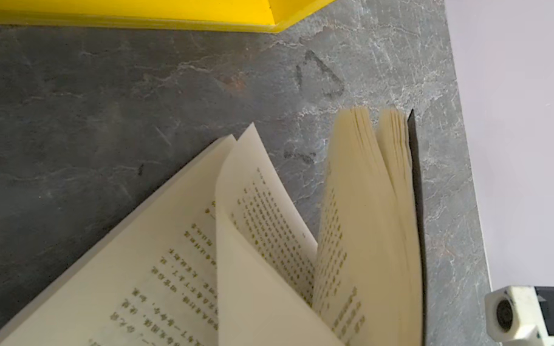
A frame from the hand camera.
Q: how far is it the surface at <220, 135> to the surface at <79, 15>
Roughly is fine.
A: about 8 cm
Q: Depth order question: does the surface at <220, 135> come after the surface at <420, 24> going away from the camera?
A: no
Q: What's the depth to the surface at <513, 92>? Roughly is fine.
A: about 45 cm
Q: Is the surface at <79, 15> farther from the camera than the surface at <305, 161>, or is it the other way around?
A: the surface at <305, 161>
Q: Tell me the distance from the viewpoint to the surface at <130, 46>. Roughly is fine.
A: about 24 cm
Q: From the viewpoint of this shot, is the surface at <32, 121> under 9 cm away?
A: no
Q: Please estimate how far the surface at <513, 92> lies from the surface at <420, 24>. Roughly is fine.
A: about 15 cm
